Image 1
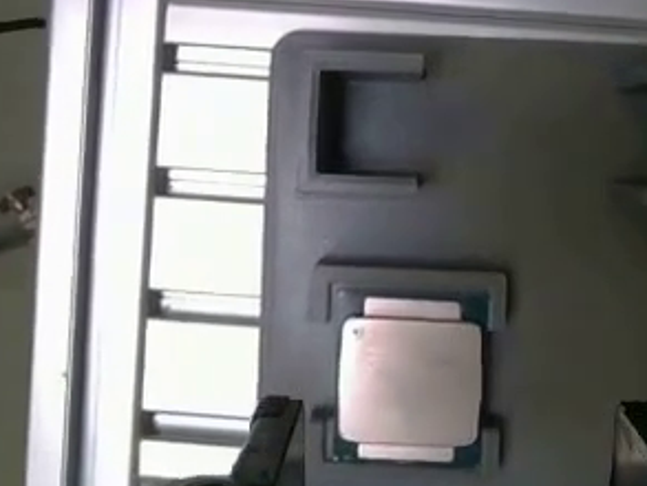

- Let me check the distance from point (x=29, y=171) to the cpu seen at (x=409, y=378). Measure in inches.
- around 38.0 inches
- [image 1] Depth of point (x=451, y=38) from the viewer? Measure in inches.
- around 10.3 inches
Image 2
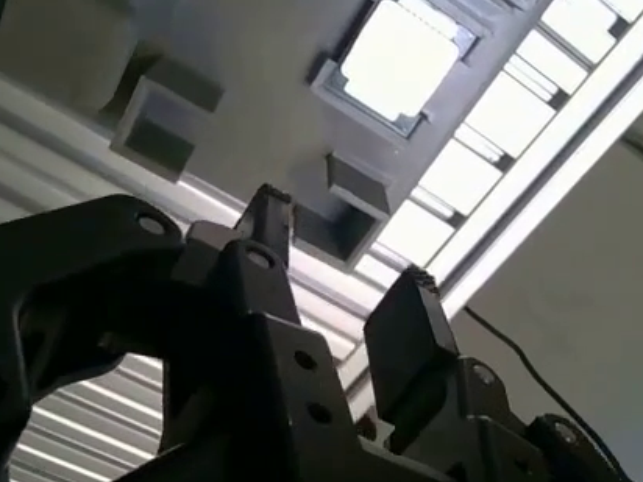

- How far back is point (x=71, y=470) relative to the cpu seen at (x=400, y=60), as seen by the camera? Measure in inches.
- around 5.9 inches
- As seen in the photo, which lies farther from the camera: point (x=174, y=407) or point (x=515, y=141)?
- point (x=515, y=141)
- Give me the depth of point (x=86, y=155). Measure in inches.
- around 12.6 inches
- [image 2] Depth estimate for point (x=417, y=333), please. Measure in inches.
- around 5.2 inches
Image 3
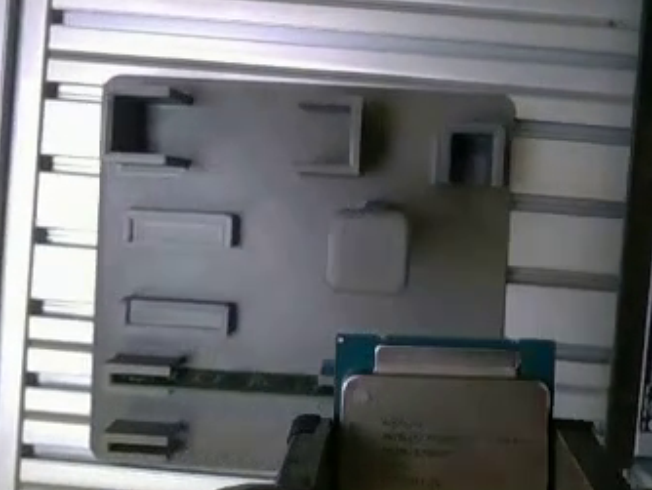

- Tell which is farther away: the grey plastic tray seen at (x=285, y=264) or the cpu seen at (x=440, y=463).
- the grey plastic tray
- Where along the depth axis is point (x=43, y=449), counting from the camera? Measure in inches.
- around 17.4 inches
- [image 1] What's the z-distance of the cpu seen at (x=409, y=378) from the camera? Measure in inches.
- around 10.3 inches
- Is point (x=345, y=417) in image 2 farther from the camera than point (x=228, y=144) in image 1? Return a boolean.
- false
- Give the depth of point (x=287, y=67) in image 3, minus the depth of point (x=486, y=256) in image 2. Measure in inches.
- 2.4 inches
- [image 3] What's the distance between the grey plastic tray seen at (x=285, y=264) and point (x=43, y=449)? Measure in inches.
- around 6.7 inches
